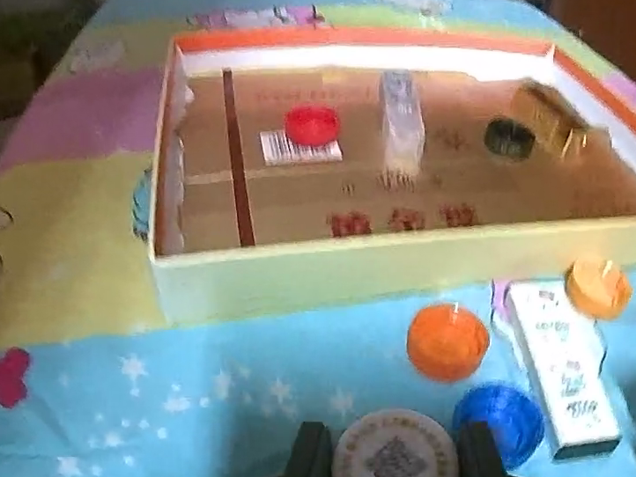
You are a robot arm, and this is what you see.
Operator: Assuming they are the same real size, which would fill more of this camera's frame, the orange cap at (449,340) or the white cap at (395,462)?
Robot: the white cap
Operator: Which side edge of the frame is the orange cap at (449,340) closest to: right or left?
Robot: right
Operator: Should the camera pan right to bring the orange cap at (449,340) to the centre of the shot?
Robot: yes
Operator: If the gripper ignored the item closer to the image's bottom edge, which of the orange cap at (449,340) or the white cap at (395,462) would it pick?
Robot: the orange cap
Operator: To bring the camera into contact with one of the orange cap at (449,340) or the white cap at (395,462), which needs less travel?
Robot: the white cap
